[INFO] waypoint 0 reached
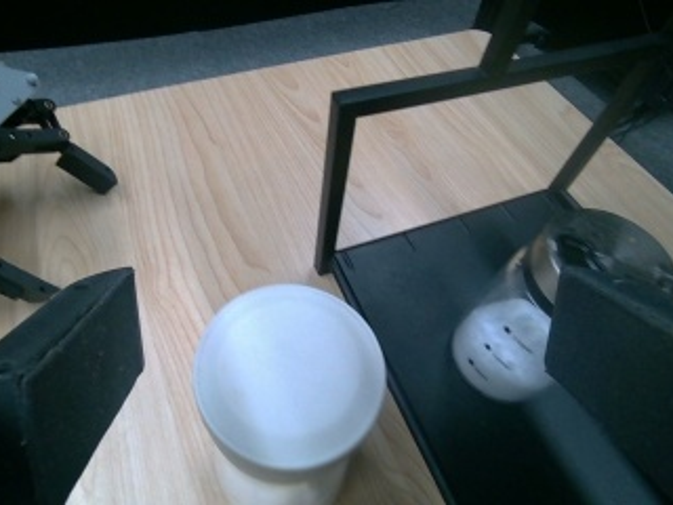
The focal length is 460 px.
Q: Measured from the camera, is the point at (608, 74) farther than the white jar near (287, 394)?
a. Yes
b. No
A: a
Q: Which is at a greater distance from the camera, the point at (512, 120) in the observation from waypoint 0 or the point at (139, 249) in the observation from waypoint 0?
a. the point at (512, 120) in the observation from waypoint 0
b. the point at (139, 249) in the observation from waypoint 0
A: a
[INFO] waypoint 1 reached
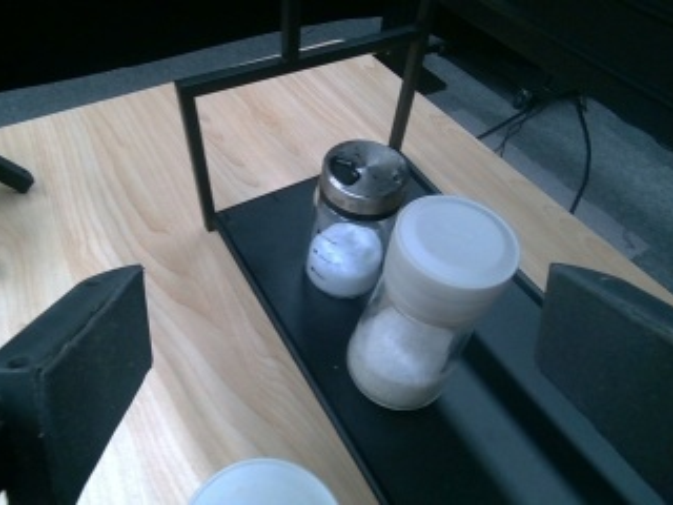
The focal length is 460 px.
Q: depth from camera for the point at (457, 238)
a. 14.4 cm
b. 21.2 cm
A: b
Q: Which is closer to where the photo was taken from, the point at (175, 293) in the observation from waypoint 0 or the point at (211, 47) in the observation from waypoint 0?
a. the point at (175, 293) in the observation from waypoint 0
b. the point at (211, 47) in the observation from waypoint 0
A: a
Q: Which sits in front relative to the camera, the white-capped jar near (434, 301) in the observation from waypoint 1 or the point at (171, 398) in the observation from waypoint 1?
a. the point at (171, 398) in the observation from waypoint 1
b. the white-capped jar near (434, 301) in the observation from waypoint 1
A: b
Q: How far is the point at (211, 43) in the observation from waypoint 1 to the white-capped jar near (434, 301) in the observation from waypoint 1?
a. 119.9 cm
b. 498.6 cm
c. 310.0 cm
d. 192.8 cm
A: d
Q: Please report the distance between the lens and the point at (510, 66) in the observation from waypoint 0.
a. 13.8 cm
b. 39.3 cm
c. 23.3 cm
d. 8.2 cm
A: c
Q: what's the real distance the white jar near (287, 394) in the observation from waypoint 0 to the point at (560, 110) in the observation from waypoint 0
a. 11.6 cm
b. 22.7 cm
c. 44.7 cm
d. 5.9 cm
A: c
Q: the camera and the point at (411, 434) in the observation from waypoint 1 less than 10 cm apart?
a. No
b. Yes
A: a
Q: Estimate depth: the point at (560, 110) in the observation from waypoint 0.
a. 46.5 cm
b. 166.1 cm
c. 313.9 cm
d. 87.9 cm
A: a
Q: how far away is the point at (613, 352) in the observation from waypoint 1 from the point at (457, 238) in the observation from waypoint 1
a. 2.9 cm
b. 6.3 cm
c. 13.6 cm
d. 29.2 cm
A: c
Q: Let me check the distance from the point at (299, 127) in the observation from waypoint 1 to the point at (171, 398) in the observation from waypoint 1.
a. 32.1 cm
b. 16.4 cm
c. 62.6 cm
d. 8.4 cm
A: a
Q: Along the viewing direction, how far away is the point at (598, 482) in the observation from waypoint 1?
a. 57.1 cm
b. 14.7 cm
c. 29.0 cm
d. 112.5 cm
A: c
